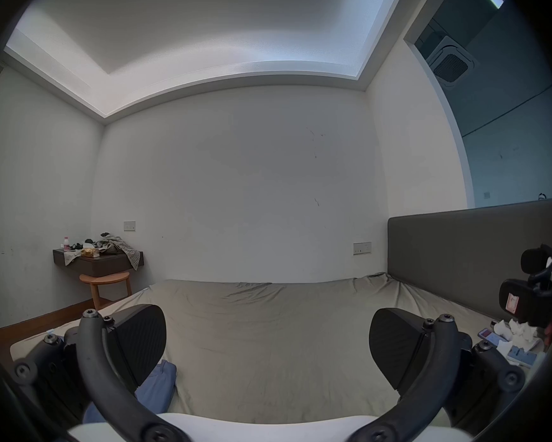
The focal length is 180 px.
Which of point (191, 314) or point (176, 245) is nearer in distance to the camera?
point (191, 314)

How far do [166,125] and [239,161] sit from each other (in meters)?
0.958

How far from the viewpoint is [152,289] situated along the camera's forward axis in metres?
1.127

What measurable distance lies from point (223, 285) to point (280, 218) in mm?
715

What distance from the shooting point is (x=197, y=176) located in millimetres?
1466

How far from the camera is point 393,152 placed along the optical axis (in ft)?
4.224

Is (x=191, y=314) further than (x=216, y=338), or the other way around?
(x=191, y=314)

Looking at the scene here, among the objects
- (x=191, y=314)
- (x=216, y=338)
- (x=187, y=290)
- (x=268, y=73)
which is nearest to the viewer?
(x=216, y=338)

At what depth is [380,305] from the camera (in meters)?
0.844

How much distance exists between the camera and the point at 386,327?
7.1cm

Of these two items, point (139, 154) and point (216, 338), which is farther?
point (139, 154)

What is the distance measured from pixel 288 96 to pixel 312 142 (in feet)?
1.838

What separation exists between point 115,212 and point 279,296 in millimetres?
1878

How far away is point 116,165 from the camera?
1463 millimetres

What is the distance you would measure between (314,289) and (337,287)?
17.3 centimetres

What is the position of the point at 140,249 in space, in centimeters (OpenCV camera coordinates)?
(-132.3, 28.3, 144.0)

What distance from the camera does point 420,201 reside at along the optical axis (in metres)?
1.029

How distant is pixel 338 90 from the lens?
1.514 meters

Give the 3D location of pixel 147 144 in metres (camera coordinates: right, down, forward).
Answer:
(-1.346, -0.799, 1.475)

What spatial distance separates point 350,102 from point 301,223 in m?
1.372

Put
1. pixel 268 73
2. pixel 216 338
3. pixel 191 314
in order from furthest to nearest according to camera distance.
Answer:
pixel 268 73, pixel 191 314, pixel 216 338

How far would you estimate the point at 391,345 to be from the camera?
61mm

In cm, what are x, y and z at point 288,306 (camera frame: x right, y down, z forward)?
(7.6, 50.5, 98.8)
